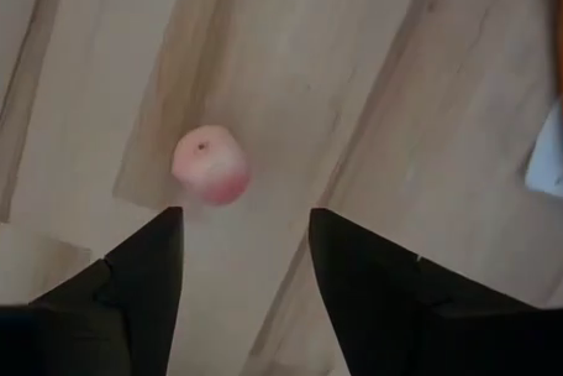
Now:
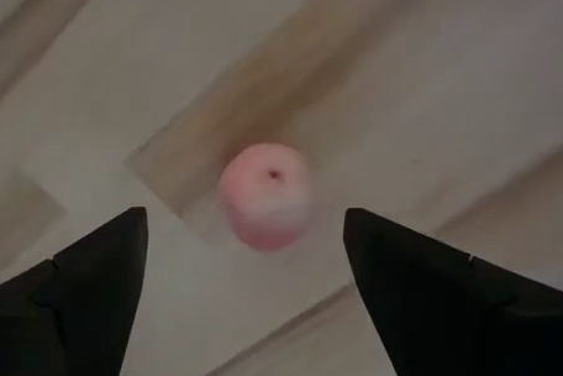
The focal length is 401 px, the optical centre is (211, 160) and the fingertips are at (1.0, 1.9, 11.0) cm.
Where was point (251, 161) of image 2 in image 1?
[187, 146]
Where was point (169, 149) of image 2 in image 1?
[136, 168]
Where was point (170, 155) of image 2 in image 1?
[140, 172]
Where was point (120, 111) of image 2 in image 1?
[92, 160]
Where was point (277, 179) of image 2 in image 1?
[205, 148]
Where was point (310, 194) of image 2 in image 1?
[238, 148]
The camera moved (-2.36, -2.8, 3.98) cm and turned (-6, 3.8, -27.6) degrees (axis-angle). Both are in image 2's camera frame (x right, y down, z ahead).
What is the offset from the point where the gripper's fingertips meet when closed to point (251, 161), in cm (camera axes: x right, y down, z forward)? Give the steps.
Same point in image 1: (187, 146)
Lens distortion: small
With the camera's turn undone = (187, 146) rotated by (6, -3.8, 27.6) degrees = (180, 89)
Parallax in y = 89 - 161 = -72 px
Pixels from centre = 89 - 160 = -71 px
Depth = (focal length × move down - pixels from centre × move ahead) / parallax = (401 × (-2.8) - (-71) × 3.98) / (-72) = (-1122.8 - (-282.58)) / (-72) = -840.22 / (-72) = 11.7 cm
Right of the camera = (x - centre x) × depth / focal length = (251 - 211) × 11.7 / 401 = 1.2 cm
Down from the camera = (y - centre y) × depth / focal length = (161 - 160) × 11.7 / 401 = 0.0 cm
From the fingertips = (right, down, depth) - fingertips = (1.2, 0.0, 11.7) - (1.0, 1.9, 11.0) = (0.2, -1.9, 0.7) cm
If I closed now, would that point be between the fingertips? maybe
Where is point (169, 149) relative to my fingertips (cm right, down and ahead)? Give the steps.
Same point in image 1: (136, 168)
Lens distortion: small
With the camera's turn undone = (136, 168) rotated by (6, -3.8, 27.6) degrees = (123, 84)
Parallax in y = 84 - 149 = -65 px
Pixels from centre = 84 - 160 = -76 px
Depth = (focal length × move down - pixels from centre × move ahead) / parallax = (401 × (-2.8) - (-76) × 3.98) / (-65) = (-1122.8 - (-302.48)) / (-65) = -820.32 / (-65) = 12.6 cm
Right of the camera = (x - centre x) × depth / focal length = (169 - 211) × 12.6 / 401 = -1.3 cm
Down from the camera = (y - centre y) × depth / focal length = (149 - 160) × 12.6 / 401 = -0.3 cm
From the fingertips = (right, down, depth) - fingertips = (-1.3, -0.3, 12.6) - (1.0, 1.9, 11.0) = (-2.3, -2.2, 1.6) cm
If I closed now, would that point be between the fingertips? no
